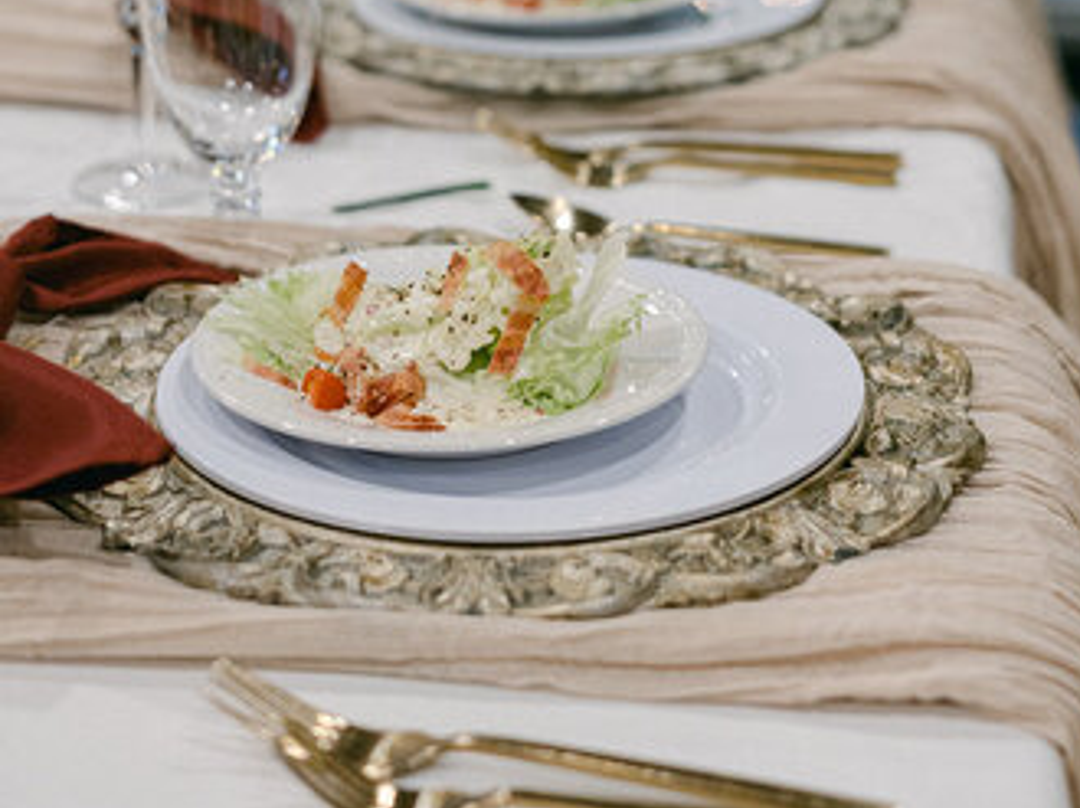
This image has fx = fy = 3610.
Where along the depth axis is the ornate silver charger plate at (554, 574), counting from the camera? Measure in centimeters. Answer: Looks like 115.7 cm.
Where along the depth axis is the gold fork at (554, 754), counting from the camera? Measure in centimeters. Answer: Looks like 107.8 cm.
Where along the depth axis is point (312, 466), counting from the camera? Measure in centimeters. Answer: Looks like 120.9 cm.
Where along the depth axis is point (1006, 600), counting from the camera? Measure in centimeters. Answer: Looks like 115.1 cm.
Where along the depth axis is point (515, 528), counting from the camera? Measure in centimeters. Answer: Looks like 116.7 cm.
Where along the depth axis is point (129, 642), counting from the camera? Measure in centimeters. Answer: Looks like 114.2 cm.
